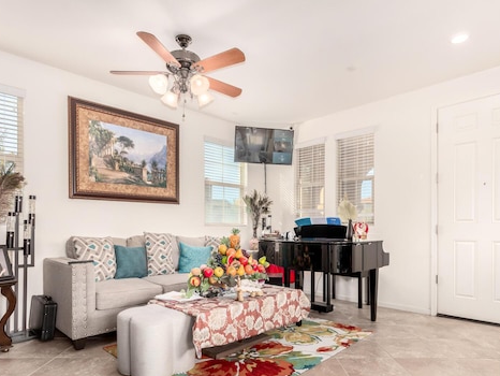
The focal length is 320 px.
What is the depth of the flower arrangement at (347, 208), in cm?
411.3
